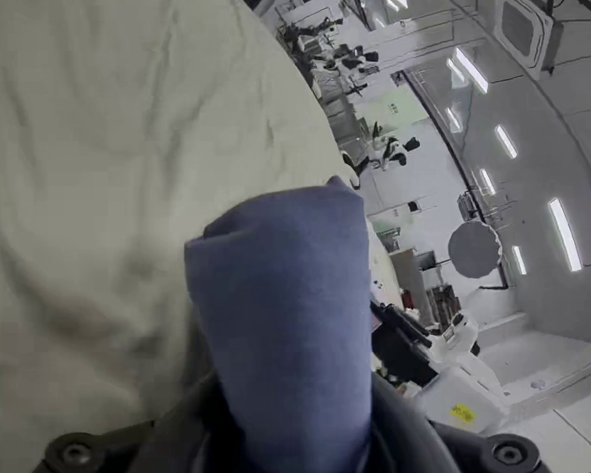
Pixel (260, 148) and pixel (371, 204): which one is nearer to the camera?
pixel (260, 148)
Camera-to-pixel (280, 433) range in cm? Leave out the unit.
6.1
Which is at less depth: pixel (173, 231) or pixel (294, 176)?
pixel (173, 231)
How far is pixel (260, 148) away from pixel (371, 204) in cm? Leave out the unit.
487.3
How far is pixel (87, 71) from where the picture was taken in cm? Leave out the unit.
13.0
